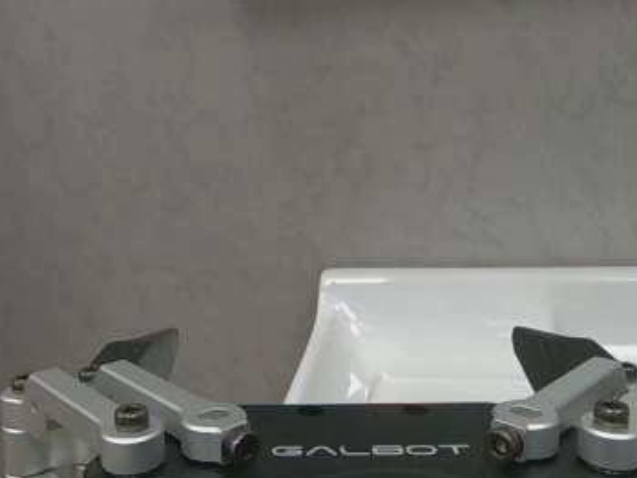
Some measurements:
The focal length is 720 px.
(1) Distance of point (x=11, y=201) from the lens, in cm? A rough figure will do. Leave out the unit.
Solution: 74
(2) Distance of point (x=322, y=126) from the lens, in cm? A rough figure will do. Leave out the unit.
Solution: 65
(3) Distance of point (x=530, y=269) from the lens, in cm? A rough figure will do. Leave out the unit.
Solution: 66
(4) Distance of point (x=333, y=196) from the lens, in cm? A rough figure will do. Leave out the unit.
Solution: 68
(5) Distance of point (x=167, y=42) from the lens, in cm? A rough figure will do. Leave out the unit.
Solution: 65
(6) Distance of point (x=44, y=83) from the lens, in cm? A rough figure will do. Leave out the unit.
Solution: 68
